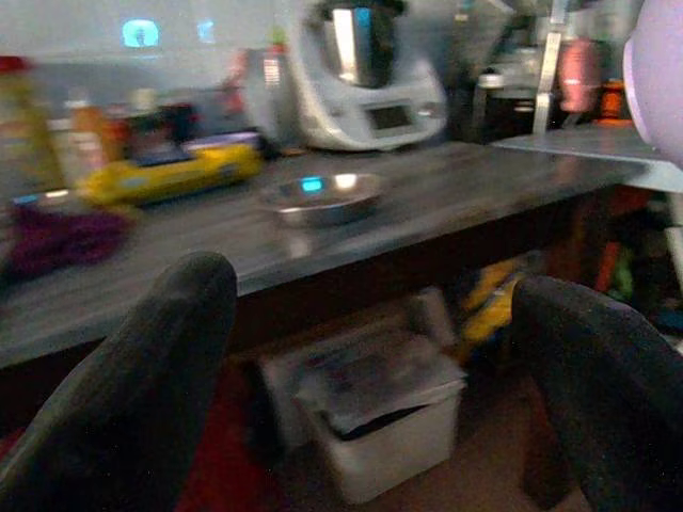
depth reading for the spot at pixel (257, 63) (meters): 0.975
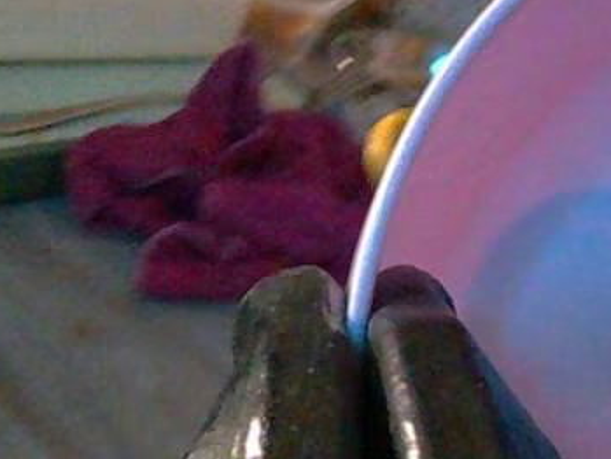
depth reading for the spot at pixel (93, 244) (meters): 0.276
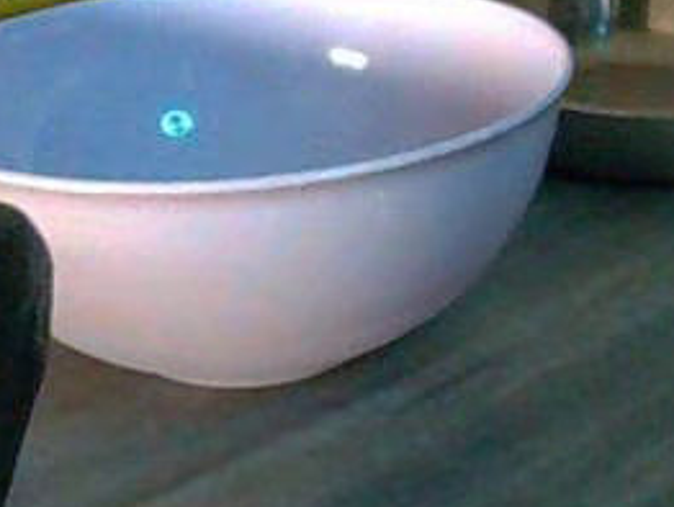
depth reading for the spot at pixel (574, 418) (meters): 0.205
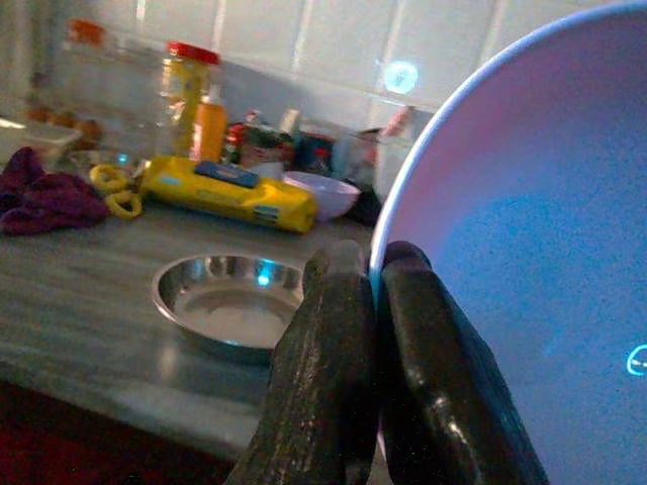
depth reading for the spot at pixel (274, 73) (meters): 0.876
